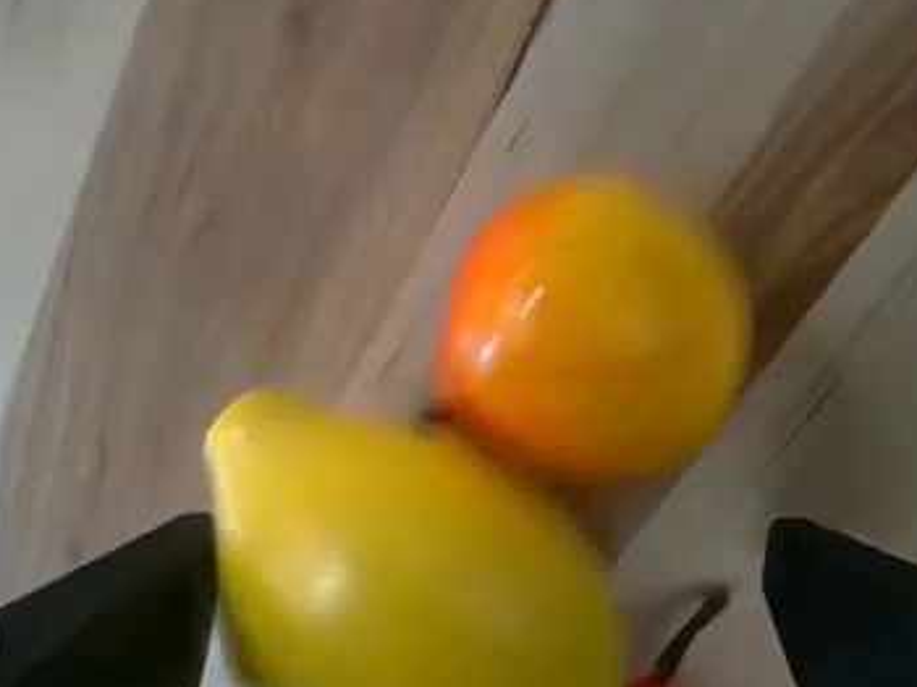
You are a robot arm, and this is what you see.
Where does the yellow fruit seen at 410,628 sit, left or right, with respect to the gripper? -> left
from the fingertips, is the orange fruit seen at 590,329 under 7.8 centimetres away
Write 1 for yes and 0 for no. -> 1
